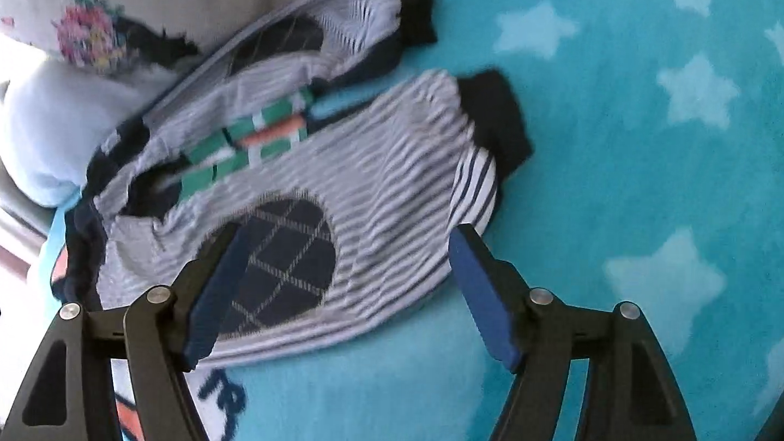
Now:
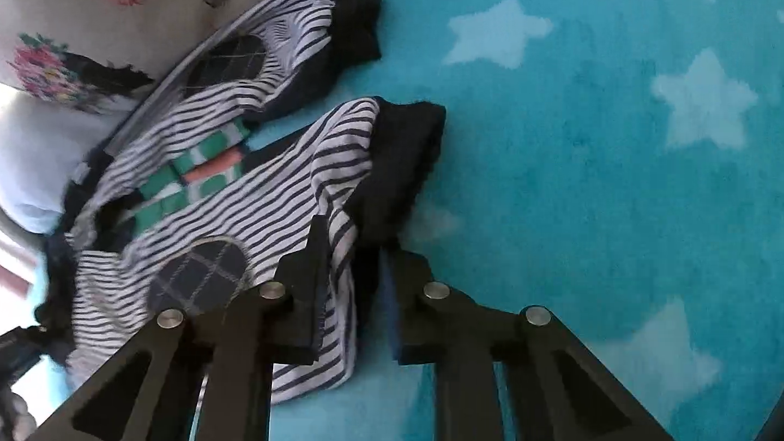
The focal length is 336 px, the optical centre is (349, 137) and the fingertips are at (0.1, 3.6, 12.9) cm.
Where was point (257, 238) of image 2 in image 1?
[330, 192]
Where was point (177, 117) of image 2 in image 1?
[239, 83]
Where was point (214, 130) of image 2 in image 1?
[279, 97]
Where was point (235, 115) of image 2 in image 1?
[302, 85]
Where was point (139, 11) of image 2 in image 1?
out of view
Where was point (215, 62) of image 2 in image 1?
[268, 39]
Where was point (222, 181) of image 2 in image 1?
[286, 144]
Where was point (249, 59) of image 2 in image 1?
[306, 37]
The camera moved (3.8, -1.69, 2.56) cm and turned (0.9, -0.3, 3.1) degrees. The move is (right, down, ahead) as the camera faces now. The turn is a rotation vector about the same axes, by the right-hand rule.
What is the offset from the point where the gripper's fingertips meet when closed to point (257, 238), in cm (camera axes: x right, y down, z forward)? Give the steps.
Match in image 1: (330, 192)
Lens distortion: too large to triangulate
Depth ≈ 15.5 cm
Right of the camera ≈ -4.5 cm
Down from the camera ≈ 5.0 cm
Offset = (right, down, depth) − fingertips = (-4.5, 5.0, 15.5) − (0.1, 3.6, 12.9) = (-4.6, 1.4, 2.6) cm
Between the fingers? no
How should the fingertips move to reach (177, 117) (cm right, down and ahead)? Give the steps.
Match in image 1: (239, 83)
Lens distortion: too large to triangulate
Depth ≈ 21.6 cm
Right of the camera ≈ -12.2 cm
Down from the camera ≈ -1.4 cm
Offset = (right, down, depth) − fingertips = (-12.2, -1.4, 21.6) − (0.1, 3.6, 12.9) = (-12.3, -5.0, 8.7) cm
Between the fingers? no
